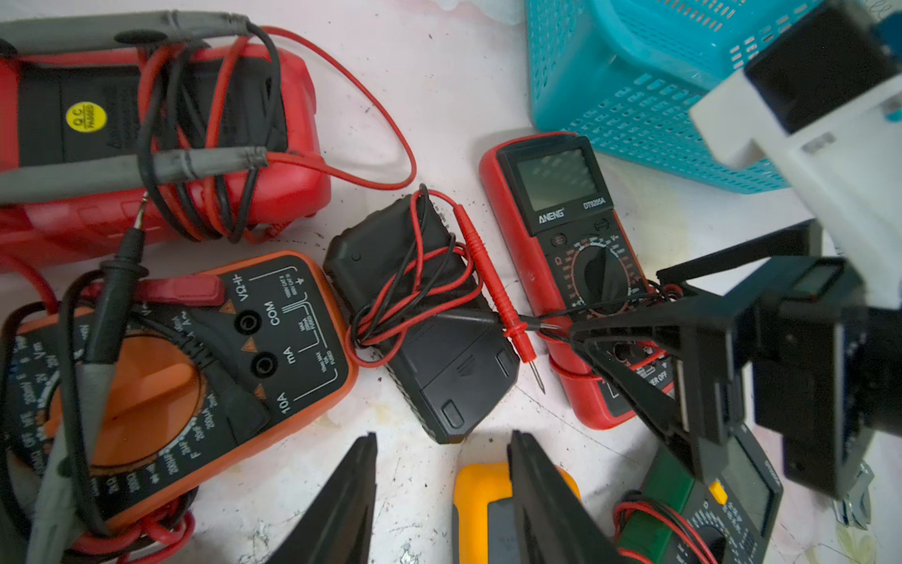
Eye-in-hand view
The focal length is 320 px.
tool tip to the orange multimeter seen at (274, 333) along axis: 5.4 centimetres.
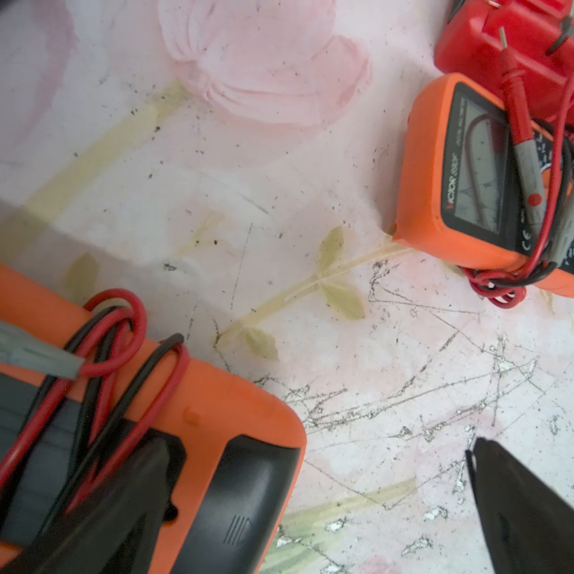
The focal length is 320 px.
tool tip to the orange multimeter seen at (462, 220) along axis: 8.5 centimetres.
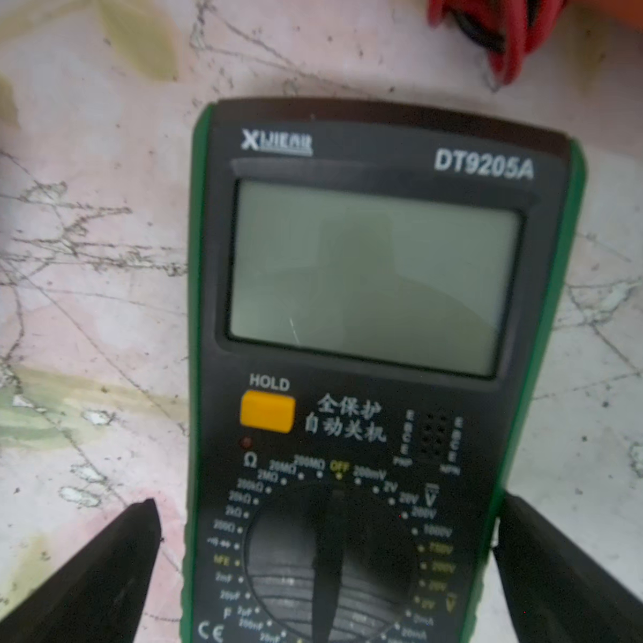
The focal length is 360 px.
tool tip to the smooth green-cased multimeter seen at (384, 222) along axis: 1.5 centimetres.
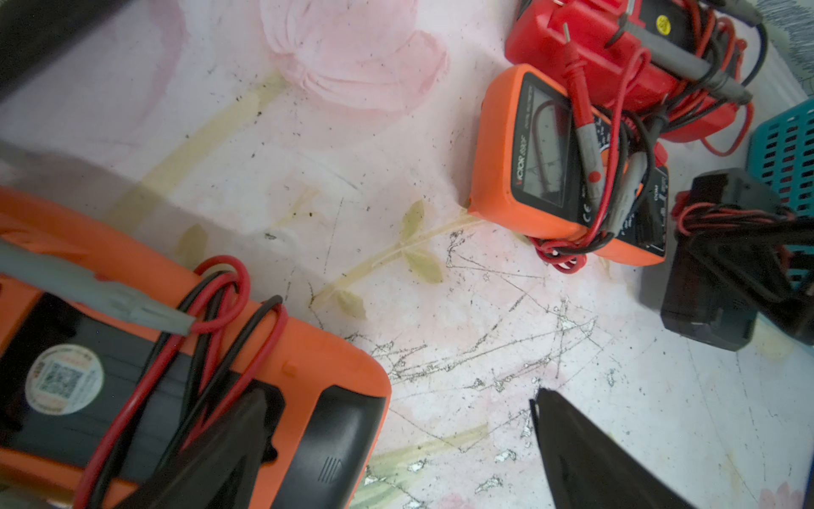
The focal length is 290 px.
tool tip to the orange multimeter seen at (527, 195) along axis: 8.3 centimetres.
